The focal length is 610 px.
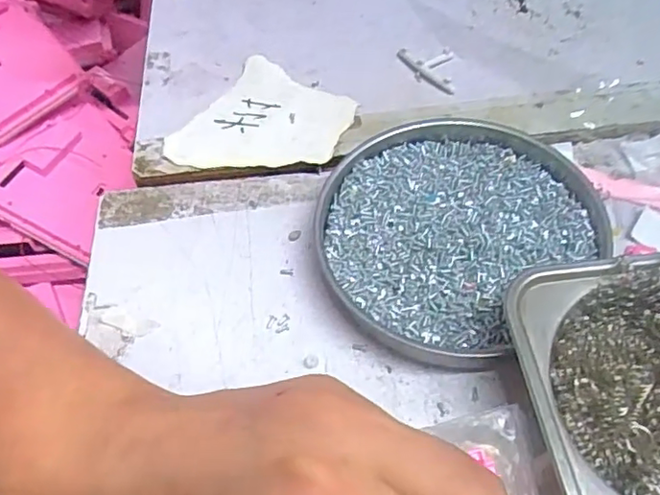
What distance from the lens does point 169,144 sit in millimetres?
351

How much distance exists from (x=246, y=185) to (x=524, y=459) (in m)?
0.206

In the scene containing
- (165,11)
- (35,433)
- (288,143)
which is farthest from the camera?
(165,11)

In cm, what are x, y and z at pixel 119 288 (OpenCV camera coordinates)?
(-10.7, 2.1, 30.9)

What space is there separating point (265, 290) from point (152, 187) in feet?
0.317

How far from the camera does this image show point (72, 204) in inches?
23.95

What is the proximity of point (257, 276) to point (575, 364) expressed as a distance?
0.155m

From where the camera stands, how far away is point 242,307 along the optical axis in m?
0.300

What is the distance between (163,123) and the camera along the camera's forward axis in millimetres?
363

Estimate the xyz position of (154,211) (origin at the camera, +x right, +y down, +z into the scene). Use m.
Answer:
(-0.097, -0.020, 0.337)

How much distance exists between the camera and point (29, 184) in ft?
2.006

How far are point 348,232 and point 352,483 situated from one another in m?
0.177

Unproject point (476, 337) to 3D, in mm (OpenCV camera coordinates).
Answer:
(65, 40, 272)

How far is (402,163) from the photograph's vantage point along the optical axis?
33.1cm

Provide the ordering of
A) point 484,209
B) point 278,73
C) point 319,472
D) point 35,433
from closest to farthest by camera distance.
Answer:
point 319,472
point 35,433
point 484,209
point 278,73

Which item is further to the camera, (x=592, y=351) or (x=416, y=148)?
(x=416, y=148)

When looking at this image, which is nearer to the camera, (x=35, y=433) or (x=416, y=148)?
(x=35, y=433)

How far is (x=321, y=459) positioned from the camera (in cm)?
14.1

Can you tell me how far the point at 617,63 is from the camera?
371 millimetres

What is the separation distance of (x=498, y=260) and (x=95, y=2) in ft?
2.469

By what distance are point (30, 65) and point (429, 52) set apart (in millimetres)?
480

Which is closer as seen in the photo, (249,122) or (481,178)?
(481,178)

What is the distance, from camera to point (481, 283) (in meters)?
0.289
